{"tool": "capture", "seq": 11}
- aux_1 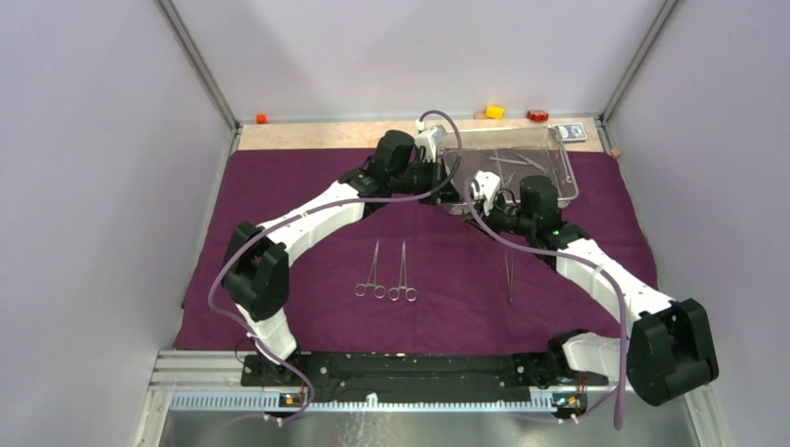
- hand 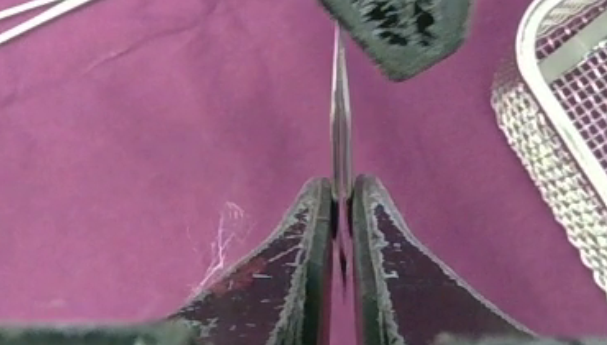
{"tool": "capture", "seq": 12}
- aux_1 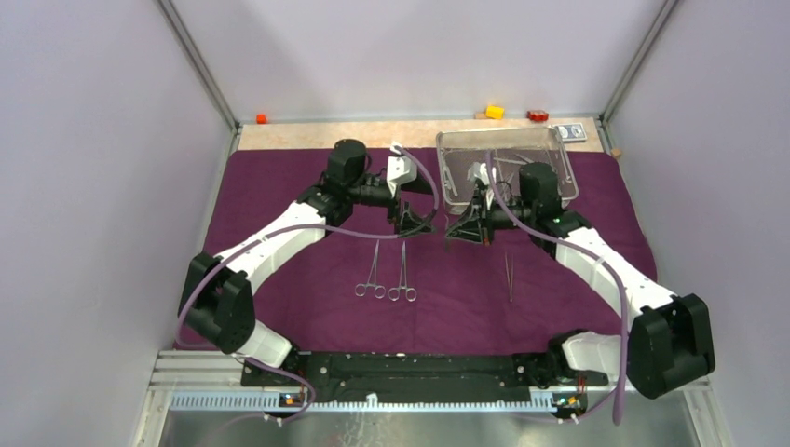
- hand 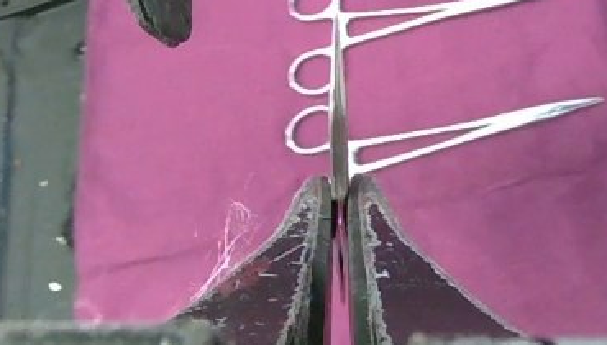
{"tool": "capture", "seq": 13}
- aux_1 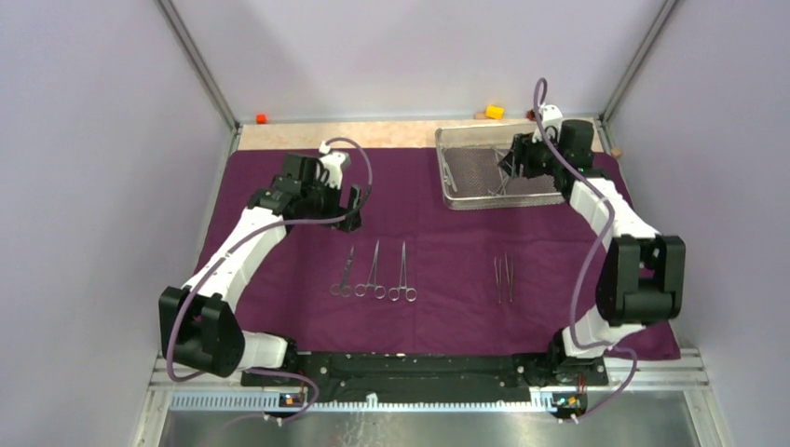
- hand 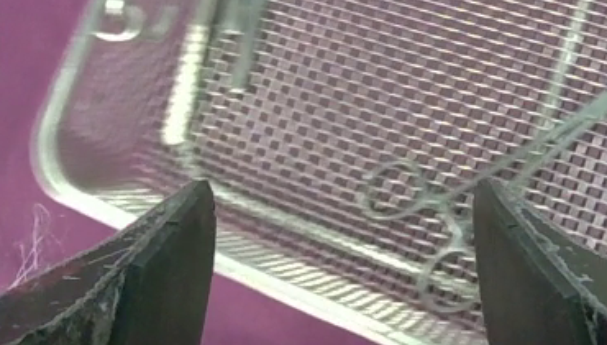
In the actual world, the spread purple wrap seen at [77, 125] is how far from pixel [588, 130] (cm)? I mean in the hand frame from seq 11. 22 centimetres
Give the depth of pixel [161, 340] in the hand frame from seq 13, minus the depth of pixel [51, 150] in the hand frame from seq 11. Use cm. -18 centimetres
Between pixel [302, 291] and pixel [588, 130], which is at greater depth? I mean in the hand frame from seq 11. Pixel [588, 130]
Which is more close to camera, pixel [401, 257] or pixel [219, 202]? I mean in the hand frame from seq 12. Pixel [401, 257]
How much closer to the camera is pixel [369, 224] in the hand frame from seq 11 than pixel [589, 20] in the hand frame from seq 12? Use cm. 23 centimetres
